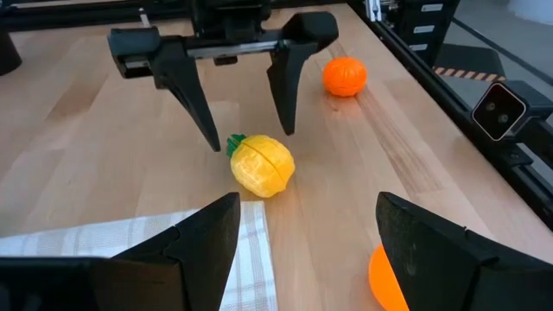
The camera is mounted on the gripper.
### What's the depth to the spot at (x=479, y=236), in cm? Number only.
6.9

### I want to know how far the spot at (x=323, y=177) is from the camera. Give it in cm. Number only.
25.8

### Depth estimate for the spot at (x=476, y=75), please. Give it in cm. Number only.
208.8

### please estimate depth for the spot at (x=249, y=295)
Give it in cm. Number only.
18.1

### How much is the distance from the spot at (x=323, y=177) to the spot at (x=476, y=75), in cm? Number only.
242.1

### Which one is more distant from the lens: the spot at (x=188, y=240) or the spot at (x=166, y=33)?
spot at (x=166, y=33)

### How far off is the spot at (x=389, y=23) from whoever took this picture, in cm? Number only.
62.9

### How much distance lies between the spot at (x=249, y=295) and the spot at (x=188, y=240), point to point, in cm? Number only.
13.2

